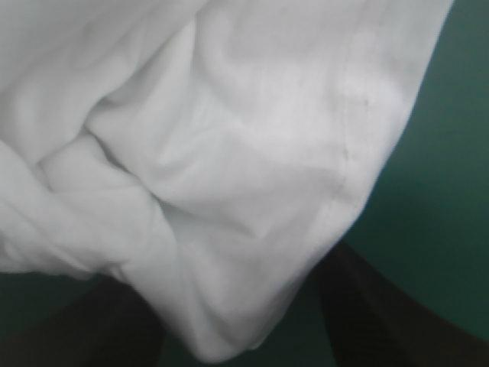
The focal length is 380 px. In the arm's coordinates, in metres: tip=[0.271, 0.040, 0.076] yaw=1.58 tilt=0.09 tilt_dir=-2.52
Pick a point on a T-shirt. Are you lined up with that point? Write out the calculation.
T-shirt: at (228, 153)
Spot straight below the gripper: (247, 264)
Gap right in the picture ≈ -0.005 m
Gap up in the picture ≈ 0.042 m
Picture right, in the arm's axes = (cos(yaw), sin(yaw)) = (cos(1.58), sin(1.58)) = (-0.009, 1.000)
Picture up, in the arm's axes = (-sin(yaw), cos(yaw)) = (-1.000, -0.009)
Move = gap right × picture right + gap up × picture up = -0.005 × (-0.009, 1.000) + 0.042 × (-1.000, -0.009) = (-0.042, -0.005) m
Target = tip + move = (0.271, 0.040) + (-0.042, -0.005) = (0.229, 0.035) m
Distance to move = √((-0.042)² + (-0.005)²) = 0.042 m
Lined up (within 0.02 m)? 0.042 ≥ 0.02, so no
